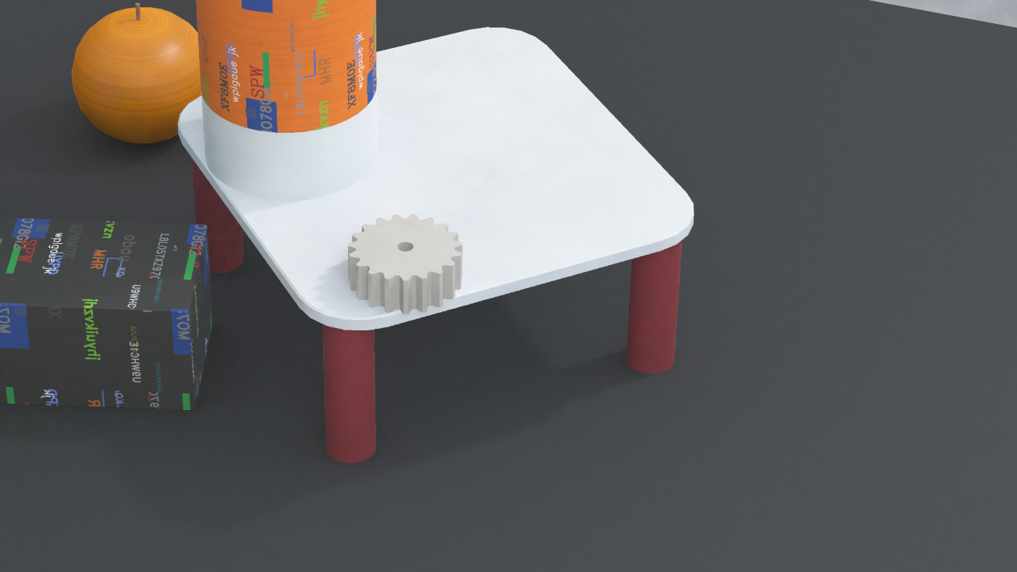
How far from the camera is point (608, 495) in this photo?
137.7cm

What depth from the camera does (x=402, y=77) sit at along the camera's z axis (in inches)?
59.34

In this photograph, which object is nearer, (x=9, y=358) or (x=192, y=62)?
(x=9, y=358)

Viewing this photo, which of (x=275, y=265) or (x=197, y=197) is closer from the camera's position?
(x=275, y=265)

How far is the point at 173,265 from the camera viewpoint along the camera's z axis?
1.42 meters

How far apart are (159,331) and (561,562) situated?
23.2 cm

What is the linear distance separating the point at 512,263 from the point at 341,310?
9.0cm

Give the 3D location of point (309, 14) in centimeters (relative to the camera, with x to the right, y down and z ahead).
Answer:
(-9.5, -12.9, 135.2)

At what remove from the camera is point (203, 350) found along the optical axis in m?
1.45

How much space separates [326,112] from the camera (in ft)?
4.55

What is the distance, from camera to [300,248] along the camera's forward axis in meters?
1.38

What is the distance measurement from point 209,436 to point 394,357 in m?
0.11

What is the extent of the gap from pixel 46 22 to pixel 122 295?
1.248ft

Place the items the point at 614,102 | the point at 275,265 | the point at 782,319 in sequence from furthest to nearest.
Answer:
the point at 614,102
the point at 782,319
the point at 275,265

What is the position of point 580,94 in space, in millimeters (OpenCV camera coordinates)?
(38, -101, 1496)

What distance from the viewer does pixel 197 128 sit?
1.46 metres

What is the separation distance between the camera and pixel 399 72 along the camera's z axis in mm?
1511
